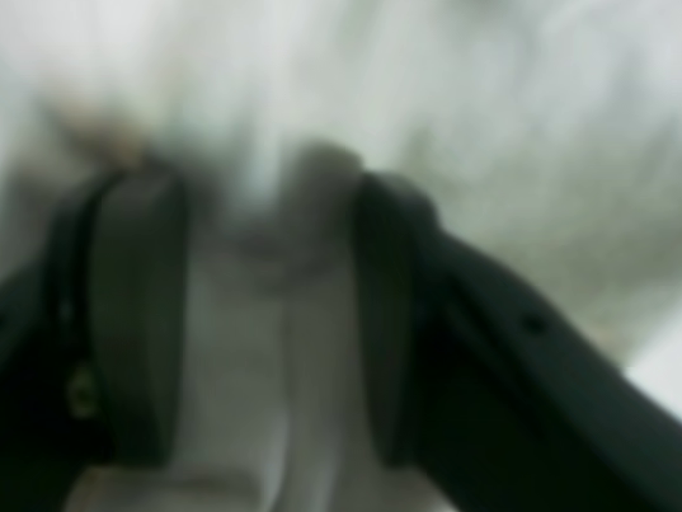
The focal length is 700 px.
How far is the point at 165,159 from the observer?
111 millimetres

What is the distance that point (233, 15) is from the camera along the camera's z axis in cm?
10.8

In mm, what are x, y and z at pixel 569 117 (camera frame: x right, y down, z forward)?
(36, -22, 115)

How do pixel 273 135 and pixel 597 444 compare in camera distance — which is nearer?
pixel 597 444

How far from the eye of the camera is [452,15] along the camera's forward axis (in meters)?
0.111

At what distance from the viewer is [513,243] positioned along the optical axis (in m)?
0.120

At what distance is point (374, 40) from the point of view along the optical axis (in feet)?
0.362

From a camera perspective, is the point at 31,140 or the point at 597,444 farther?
the point at 31,140

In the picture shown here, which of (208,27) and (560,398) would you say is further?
(208,27)

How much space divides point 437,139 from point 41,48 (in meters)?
0.065

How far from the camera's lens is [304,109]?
0.361ft

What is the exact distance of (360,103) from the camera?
0.366ft

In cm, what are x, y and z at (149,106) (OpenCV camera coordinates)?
(-3.1, -2.4, 11.0)

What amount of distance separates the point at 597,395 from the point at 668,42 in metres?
0.069

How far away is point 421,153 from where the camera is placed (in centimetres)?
11.5

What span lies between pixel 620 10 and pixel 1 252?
0.351ft

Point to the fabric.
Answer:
[266, 407]
